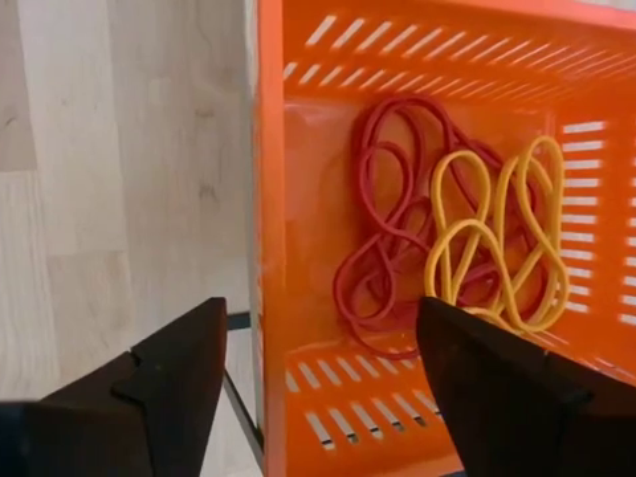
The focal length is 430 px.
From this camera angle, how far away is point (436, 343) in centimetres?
9.7

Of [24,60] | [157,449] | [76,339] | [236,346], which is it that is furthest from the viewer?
[236,346]

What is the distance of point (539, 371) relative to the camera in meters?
0.07

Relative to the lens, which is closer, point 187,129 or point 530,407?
point 530,407

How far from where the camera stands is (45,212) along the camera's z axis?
23.8 cm

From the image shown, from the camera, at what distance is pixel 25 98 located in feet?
0.75

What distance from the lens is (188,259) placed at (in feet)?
0.91

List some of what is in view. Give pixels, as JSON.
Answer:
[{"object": "orange basket", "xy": [451, 199]}]

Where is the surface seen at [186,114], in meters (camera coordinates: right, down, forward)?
(-0.084, -0.078, 0.265)

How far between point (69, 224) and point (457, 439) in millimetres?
240

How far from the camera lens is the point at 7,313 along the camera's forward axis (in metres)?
0.24

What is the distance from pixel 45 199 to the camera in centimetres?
23.7

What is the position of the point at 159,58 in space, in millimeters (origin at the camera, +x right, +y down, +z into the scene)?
(-97, -110, 255)

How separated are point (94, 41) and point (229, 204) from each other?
0.12 m

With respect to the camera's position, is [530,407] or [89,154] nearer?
[530,407]

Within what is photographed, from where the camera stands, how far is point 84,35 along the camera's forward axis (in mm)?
236

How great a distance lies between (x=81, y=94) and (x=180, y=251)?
4.34 inches
